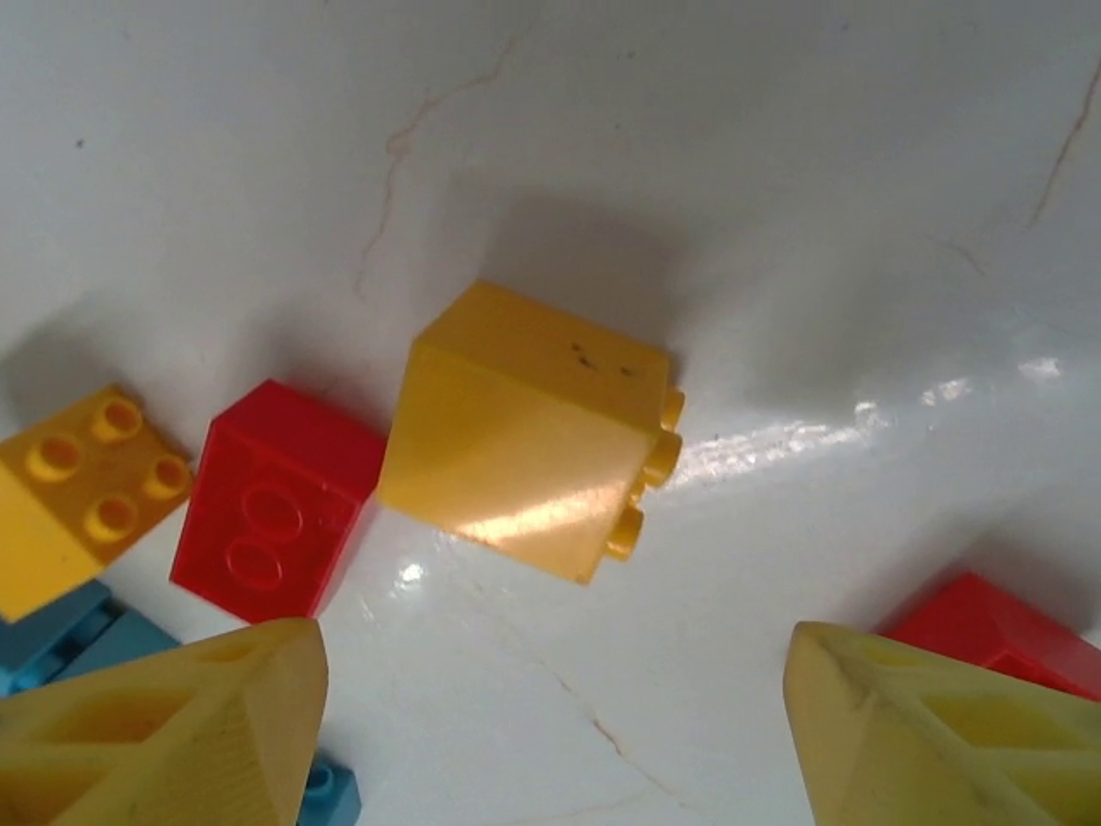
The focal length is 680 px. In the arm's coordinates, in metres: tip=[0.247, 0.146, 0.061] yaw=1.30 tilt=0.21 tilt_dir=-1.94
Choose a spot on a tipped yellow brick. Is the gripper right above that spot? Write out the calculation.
Tipped yellow brick: pixel (525, 432)
Where the gripper would land: (579, 573)
Offset right in the picture ≈ -0.008 m
Offset up in the picture ≈ 0.025 m
Picture right, in the arm's axes = (cos(yaw), sin(yaw)) = (cos(1.30), sin(1.30)) = (0.267, 0.964)
Picture up, in the arm's axes = (-sin(yaw), cos(yaw)) = (-0.964, 0.267)
Move = offset right * picture right + offset up * picture up = -0.008 * (0.267, 0.964) + 0.025 * (-0.964, 0.267) = (-0.026, -0.001) m
Target = tip + move = (0.247, 0.146) + (-0.026, -0.001) = (0.221, 0.145) m
Distance to move = sqrt((-0.026)^2 + (-0.001)^2) = 0.026 m
Lined up (within 0.02 m)? 0.026 >= 0.02, so no
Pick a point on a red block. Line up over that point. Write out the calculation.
Red block: pixel (277, 525)
Where the gripper would land: (579, 573)
Offset right in the picture ≈ -0.061 m
Offset up in the picture ≈ -0.007 m, after correcting for the viewing angle (in raw pixels, the point is above the landing spot)
Picture right, in the arm's axes = (cos(yaw), sin(yaw)) = (cos(1.30), sin(1.30)) = (0.267, 0.964)
Picture up, in the arm's axes = (-sin(yaw), cos(yaw)) = (-0.964, 0.267)
Move = offset right * picture right + offset up * picture up = -0.061 * (0.267, 0.964) + (-0.007) * (-0.964, 0.267) = (-0.010, -0.061) m
Target = tip + move = (0.247, 0.146) + (-0.010, -0.061) = (0.237, 0.085) m
Distance to move = sqrt((-0.010)^2 + (-0.061)^2) = 0.062 m
Lined up already (within 0.02 m)? 0.062 >= 0.02, so no
